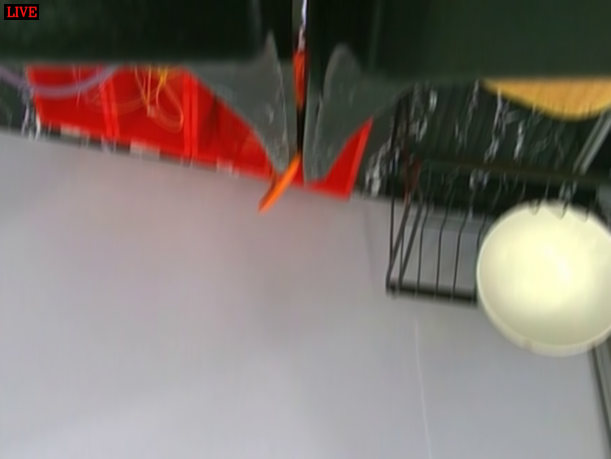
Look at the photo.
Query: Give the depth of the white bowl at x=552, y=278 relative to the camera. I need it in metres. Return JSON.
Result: {"value_m": 0.582}
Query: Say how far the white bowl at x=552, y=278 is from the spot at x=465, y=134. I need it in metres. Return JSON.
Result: {"value_m": 0.263}
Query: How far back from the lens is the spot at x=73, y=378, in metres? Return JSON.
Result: {"value_m": 0.618}
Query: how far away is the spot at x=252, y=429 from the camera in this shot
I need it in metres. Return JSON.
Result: {"value_m": 0.592}
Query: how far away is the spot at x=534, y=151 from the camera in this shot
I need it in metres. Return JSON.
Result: {"value_m": 0.762}
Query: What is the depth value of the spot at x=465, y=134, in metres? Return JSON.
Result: {"value_m": 0.764}
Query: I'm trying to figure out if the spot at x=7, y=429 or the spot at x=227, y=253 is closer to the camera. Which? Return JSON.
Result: {"value": "spot at x=7, y=429"}
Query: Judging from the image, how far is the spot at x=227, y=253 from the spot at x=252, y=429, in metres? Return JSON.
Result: {"value_m": 0.262}
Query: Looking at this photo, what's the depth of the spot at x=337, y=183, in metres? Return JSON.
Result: {"value_m": 0.786}
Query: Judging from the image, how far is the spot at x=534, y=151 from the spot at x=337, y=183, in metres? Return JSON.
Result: {"value_m": 0.277}
